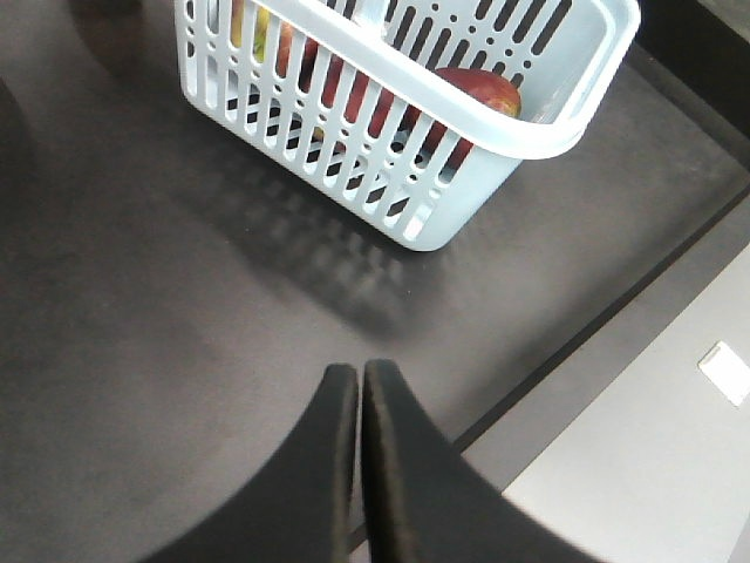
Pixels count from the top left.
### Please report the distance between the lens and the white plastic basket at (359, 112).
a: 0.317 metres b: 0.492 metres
a

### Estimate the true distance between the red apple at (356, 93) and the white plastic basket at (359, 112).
0.015 metres

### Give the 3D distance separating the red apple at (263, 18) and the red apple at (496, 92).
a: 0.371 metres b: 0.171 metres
b

